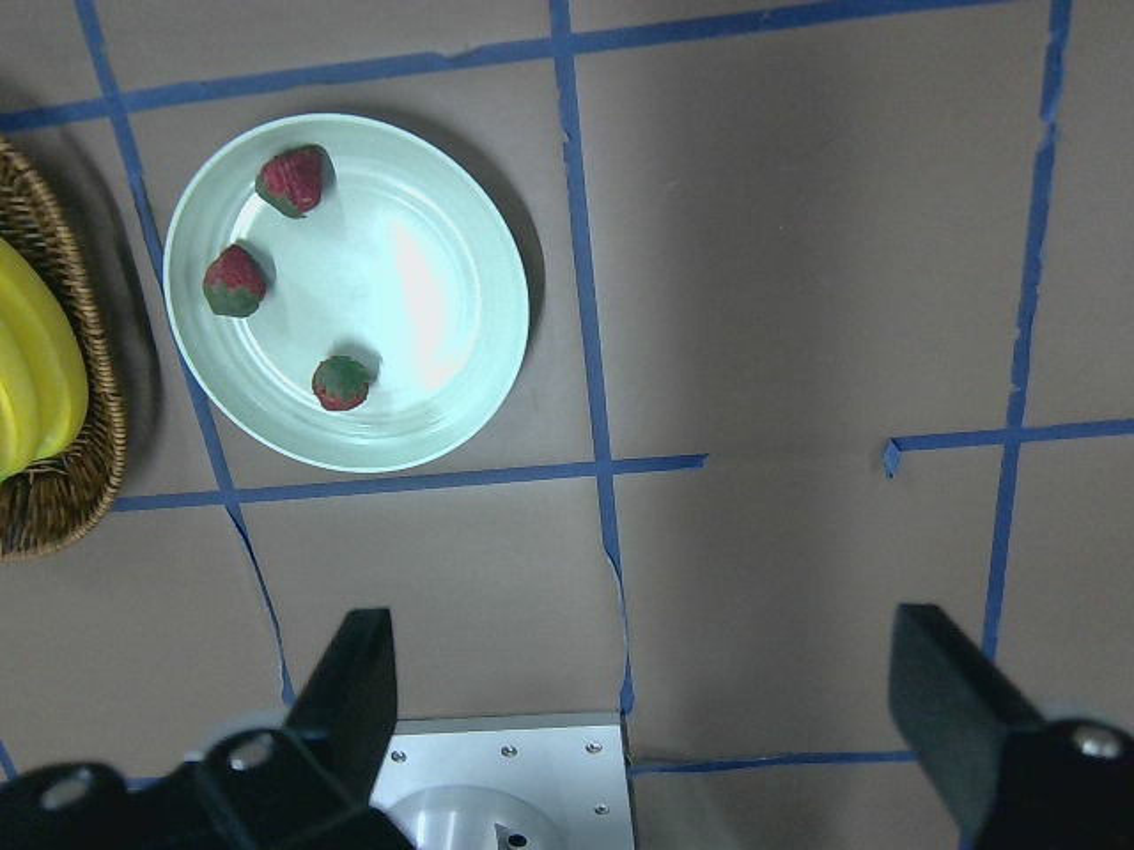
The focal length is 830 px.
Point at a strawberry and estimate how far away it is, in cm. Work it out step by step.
Location: (289, 181)
Opposite edges: (290, 149), (290, 216)
Size in the image = 216 − 149 = 67 px
Actual size ≈ 3.3 cm
Distance = focal length × actual size / size in the image = 830 × 3.3 / 67 = 40.9 cm
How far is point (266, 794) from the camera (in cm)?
9.0
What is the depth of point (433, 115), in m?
0.426
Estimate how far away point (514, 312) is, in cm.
44.5
